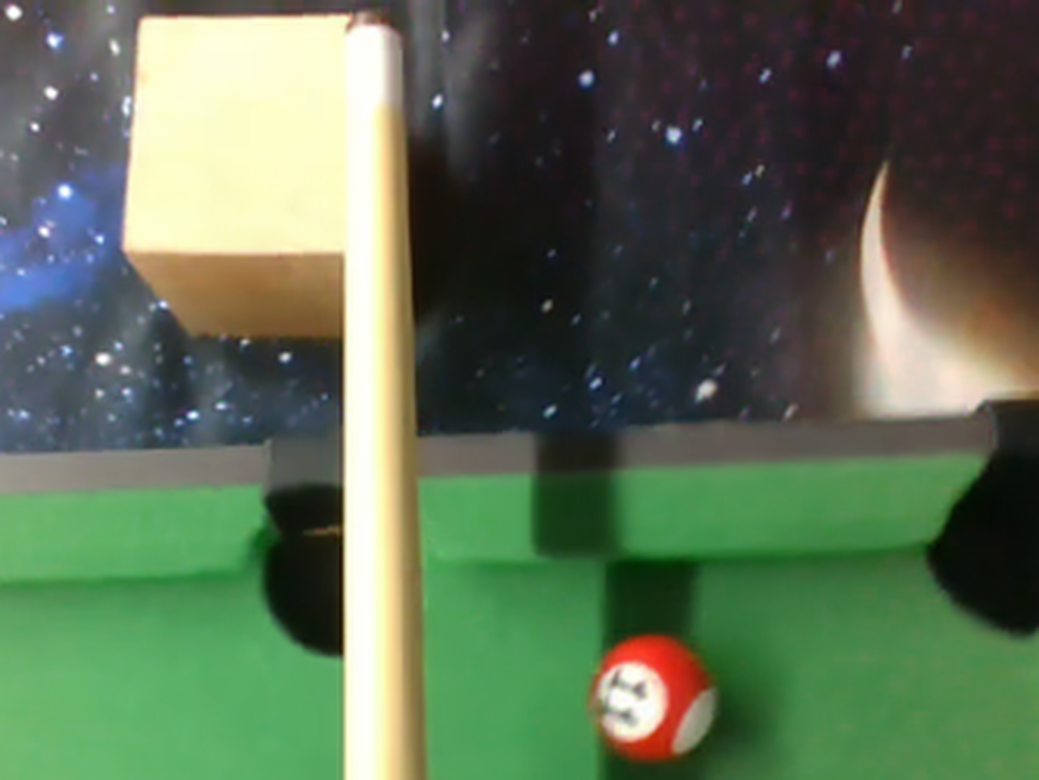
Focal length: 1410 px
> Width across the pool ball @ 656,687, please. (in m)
0.024 meters.
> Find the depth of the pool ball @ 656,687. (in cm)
27.3 centimeters.
